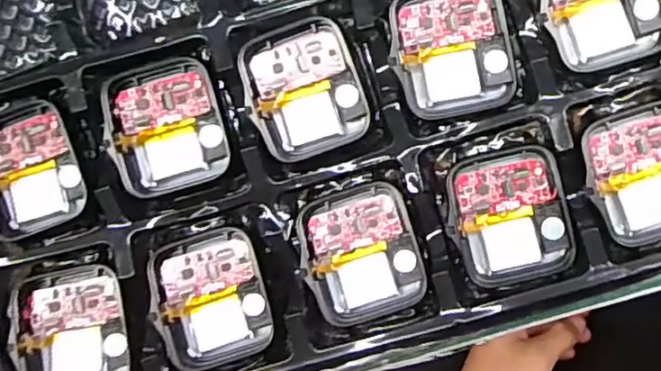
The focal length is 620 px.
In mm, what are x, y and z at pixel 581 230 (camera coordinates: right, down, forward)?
(80, 15, 188)

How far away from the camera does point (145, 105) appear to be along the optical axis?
0.742ft

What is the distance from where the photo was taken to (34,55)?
0.24 meters

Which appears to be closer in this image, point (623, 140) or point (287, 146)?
point (623, 140)

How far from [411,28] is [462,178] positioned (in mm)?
51

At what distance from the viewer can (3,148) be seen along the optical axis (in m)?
0.24

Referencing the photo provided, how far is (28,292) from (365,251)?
113 millimetres

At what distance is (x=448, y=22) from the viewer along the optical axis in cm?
19.6

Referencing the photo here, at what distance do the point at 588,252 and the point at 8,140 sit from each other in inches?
7.76

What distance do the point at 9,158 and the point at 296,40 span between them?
0.11 m

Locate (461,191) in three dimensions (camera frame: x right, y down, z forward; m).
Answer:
(0.043, 0.002, 0.199)

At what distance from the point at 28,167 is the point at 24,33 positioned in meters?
0.05

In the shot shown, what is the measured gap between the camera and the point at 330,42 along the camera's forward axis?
20.7cm

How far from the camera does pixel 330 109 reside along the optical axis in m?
0.21

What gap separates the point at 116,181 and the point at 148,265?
30 mm

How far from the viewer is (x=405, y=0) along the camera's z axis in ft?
0.65

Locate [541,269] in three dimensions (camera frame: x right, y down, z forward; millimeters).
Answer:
(70, 28, 196)

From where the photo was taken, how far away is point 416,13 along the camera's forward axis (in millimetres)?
198

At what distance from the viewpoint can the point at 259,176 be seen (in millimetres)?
218
